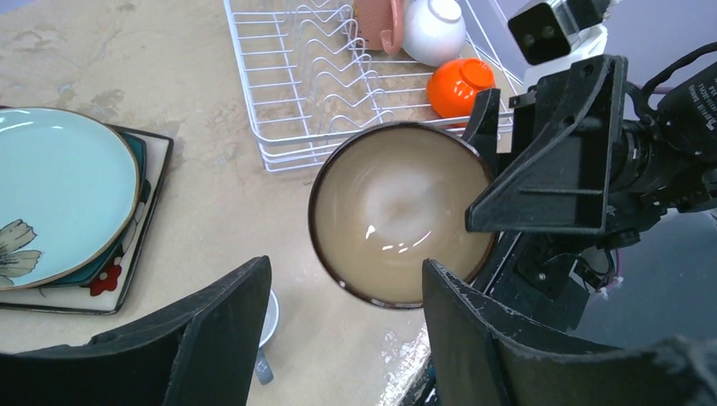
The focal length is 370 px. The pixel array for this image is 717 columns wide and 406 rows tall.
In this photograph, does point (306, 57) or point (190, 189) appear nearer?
point (190, 189)

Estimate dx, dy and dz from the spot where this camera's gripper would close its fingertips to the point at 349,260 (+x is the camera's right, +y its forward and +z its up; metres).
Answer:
(-0.001, 0.075, -0.009)

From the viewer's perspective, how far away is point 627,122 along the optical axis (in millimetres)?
260

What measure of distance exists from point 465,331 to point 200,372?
62 mm

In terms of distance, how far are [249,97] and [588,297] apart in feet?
1.798

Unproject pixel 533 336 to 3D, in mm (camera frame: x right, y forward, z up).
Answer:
(34, 73, -26)

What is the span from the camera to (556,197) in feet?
0.706

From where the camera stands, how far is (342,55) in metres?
0.588

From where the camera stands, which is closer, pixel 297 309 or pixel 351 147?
pixel 351 147

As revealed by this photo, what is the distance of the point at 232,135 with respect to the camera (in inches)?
19.15

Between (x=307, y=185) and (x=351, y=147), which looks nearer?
(x=351, y=147)

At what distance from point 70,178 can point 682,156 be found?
0.555 m

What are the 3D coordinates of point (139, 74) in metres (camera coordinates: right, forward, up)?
(-0.303, 0.488, 0.176)

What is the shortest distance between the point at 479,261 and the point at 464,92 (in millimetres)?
373

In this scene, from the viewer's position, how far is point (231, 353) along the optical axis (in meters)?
0.102

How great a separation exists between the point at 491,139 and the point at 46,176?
441 mm

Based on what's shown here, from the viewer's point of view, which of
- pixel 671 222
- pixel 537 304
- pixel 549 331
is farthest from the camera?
pixel 671 222

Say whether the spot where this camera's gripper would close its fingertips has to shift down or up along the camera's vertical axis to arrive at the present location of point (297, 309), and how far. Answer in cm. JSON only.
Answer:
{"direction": "down", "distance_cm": 9.7}

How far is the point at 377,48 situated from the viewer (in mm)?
567

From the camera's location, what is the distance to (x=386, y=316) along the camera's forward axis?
44.4 cm

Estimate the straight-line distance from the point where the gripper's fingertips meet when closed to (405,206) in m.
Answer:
0.088

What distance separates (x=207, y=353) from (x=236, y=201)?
38.7 cm

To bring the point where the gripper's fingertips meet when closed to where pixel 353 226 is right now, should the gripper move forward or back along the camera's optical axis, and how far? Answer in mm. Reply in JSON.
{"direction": "forward", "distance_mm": 75}

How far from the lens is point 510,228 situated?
20.6 cm

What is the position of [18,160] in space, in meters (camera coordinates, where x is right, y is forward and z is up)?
(-0.358, 0.375, 0.046)

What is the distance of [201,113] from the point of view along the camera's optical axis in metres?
0.488

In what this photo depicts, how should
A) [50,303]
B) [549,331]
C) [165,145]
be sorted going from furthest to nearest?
[165,145] → [50,303] → [549,331]
